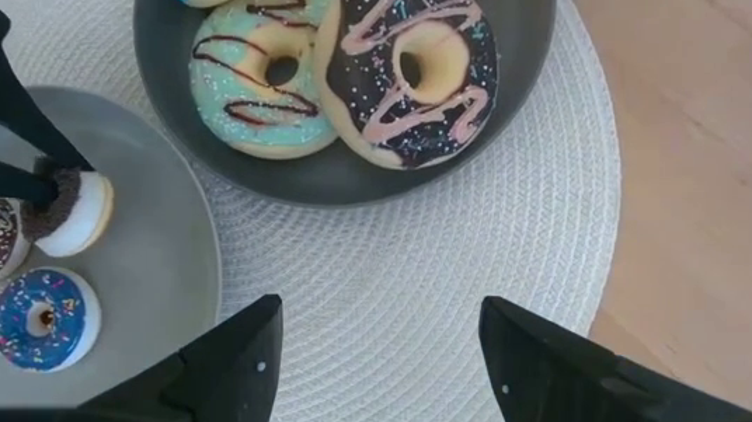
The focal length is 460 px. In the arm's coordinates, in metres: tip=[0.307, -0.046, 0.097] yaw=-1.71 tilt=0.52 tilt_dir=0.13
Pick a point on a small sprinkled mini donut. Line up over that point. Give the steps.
Small sprinkled mini donut: pixel (47, 311)
Going straight down, the gripper lands at: (402, 321)
Error right in the image: about -0.165 m
Error up in the image: about 0.003 m
Image right, in the arm's axes = (cos(yaw), sin(yaw)) = (cos(-1.71), sin(-1.71)) = (-0.139, -0.990)
Image up, in the arm's axes = (-sin(yaw), cos(yaw)) = (0.990, -0.139)
Move = error right * image right + error up * image up = -0.165 * (-0.139, -0.990) + 0.003 * (0.990, -0.139) = (0.026, 0.163) m
New position = tip + move = (0.307, -0.046) + (0.026, 0.163) = (0.333, 0.117) m
Length of the move = sqrt(0.026^2 + 0.163^2) = 0.165 m
Lined up before the move (within 0.02 m)? 0.165 >= 0.02, so no
